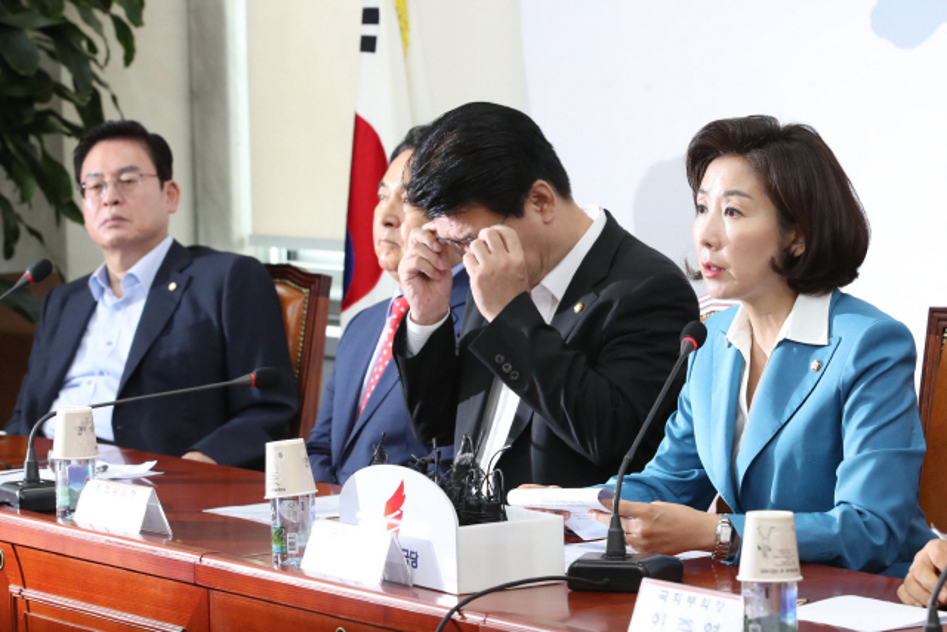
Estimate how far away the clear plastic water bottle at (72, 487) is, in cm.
473.0
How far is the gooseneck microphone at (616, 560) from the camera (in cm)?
419.0
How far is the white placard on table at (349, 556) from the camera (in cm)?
425.8
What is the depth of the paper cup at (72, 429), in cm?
472.5
